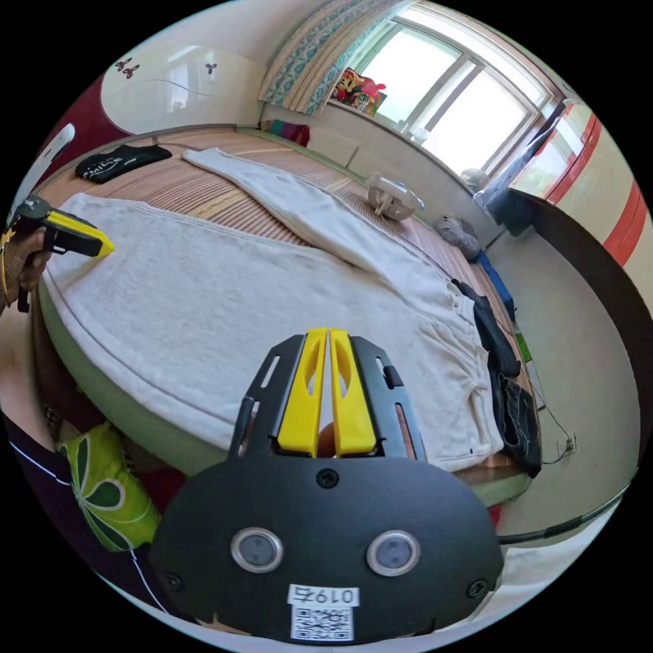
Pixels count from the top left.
**How much greater is the camera distance to point (x=410, y=177) than to point (x=197, y=383)?**
about 1146 mm

**In terms of distance from the camera, does point (x=335, y=170) exceed point (x=440, y=313)?**
yes

**Can you tell how far point (x=353, y=234) is from the camera?**
about 494 mm

**Work out how far point (x=483, y=394) is from the camera's viewpoint.**
about 342 mm

**Guess how far point (x=491, y=303) is from the lens.**
about 1007 mm

**I want to know how far point (x=335, y=170) is from point (x=483, y=394).**
about 1554 mm

**How far do you reckon point (x=491, y=303) is from point (x=440, y=313)?**
about 995 mm

